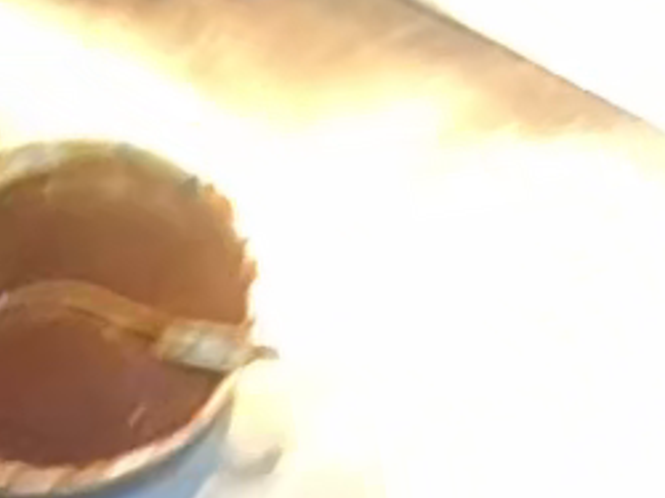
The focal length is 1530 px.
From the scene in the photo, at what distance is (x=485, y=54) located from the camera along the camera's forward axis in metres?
0.843

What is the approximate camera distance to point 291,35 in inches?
35.54

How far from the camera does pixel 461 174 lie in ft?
3.051

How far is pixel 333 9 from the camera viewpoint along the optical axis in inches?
33.65

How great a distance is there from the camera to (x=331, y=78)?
90.0 cm

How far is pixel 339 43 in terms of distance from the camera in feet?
2.853
